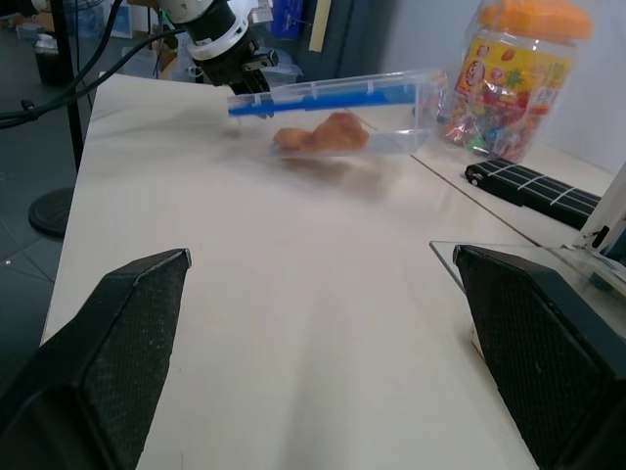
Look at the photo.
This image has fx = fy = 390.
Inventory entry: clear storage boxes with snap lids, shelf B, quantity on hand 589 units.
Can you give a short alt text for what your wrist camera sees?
A robot gripper's view of a white tabletop with a clear plastic box, a jar of colorful items and another robot arm in the background.

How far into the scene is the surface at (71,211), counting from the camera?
10.7in.

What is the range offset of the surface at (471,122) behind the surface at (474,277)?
18.1in.

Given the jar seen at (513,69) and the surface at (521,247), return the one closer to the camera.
The surface at (521,247).

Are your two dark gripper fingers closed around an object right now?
No, the gripper fingers are apart with nothing held between them.

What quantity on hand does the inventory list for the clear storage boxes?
589 units

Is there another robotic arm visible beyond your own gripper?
Yes, part of another robotic arm is visible near the top left.

